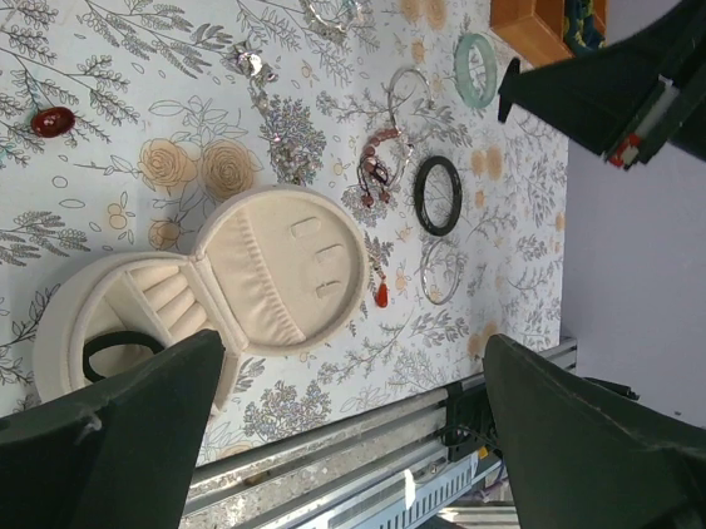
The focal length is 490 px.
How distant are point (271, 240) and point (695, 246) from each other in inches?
26.93

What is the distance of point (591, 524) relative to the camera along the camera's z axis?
0.080 metres

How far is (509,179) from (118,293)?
49.3cm

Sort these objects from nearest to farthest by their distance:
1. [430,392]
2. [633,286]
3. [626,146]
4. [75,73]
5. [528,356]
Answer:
[528,356], [75,73], [626,146], [430,392], [633,286]

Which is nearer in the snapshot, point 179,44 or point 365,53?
point 179,44

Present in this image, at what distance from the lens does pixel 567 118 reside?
0.997ft

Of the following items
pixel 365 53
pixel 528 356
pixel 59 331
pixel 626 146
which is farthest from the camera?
pixel 365 53

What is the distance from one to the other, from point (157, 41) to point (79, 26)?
39 millimetres

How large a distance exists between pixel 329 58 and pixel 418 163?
0.433ft

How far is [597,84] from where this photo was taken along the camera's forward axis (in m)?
0.292

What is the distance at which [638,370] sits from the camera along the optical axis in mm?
752

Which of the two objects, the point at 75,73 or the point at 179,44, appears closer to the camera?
the point at 75,73

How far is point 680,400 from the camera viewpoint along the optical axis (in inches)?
28.21

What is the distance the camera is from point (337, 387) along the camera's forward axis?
0.384m

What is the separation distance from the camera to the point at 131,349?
0.240 metres

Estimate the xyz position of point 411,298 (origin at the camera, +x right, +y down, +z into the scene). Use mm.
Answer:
(55, 32, 455)

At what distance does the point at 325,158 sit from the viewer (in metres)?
0.366

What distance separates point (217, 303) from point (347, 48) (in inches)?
9.02

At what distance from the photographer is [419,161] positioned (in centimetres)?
45.5

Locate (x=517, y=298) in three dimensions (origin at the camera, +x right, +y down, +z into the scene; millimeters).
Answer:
(213, 45, 628)

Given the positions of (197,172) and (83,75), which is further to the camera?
(197,172)

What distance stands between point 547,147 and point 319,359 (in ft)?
1.617

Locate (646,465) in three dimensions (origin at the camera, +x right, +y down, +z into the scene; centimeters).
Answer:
(4.0, 2.8, 6.5)
